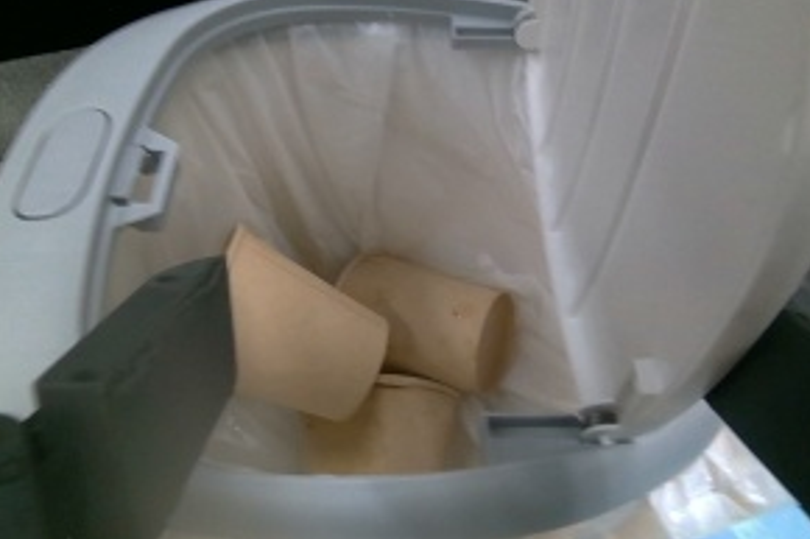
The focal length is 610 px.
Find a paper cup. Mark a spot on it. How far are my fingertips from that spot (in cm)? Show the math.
Where the fingertips would meet: at (457, 286), depth ~ 11.2 cm
Paper cup: at (448, 314), depth ~ 30.4 cm
Ahead = object depth - fingertip depth = 30.4 - 11.2 = 19.2 cm
Right of the fingertips ~ 1.1 cm
Down from the fingertips ~ 2.5 cm
Total distance = sqrt(ahead**2 + right**2 + down**2) = sqrt(19.2**2 + 1.1**2 + 2.5**2) = 19.4 cm
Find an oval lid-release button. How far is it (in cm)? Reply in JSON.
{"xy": [60, 174], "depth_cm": 16.9}
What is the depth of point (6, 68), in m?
1.485
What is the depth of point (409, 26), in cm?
23.2
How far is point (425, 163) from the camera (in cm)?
29.2
